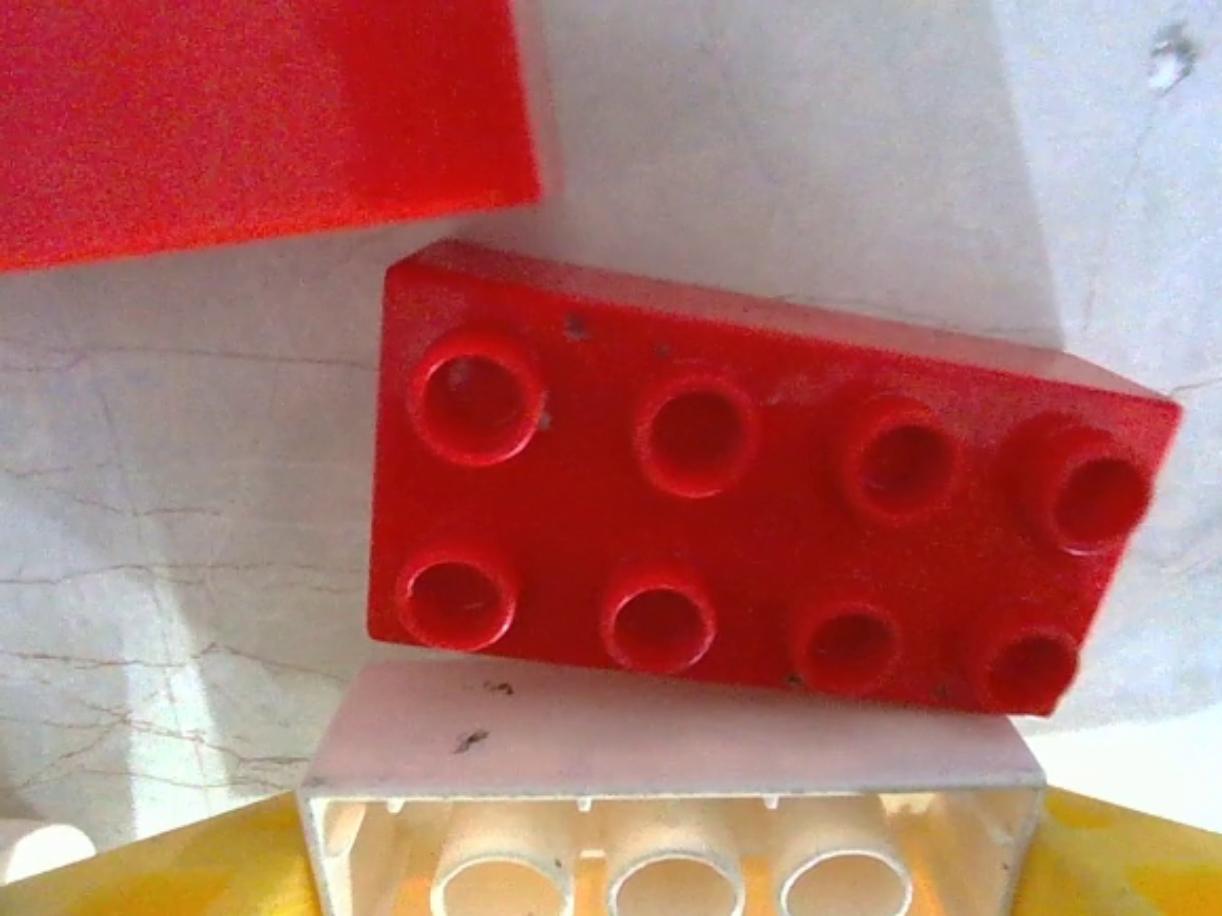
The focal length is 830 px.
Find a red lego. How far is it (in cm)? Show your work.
Location: (648, 475)
Endpoints: (379, 436), (1128, 533)
Size in pixels = sqrt((1128 - 379)**2 + (533 - 436)**2) = 755 px
True size ~ 6.1 cm
Depth = focal length * true size / size in pixels = 830 * 6.1 / 755 = 6.7 cm
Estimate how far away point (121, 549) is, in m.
0.085
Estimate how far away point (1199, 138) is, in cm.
7.6
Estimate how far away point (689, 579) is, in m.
0.069
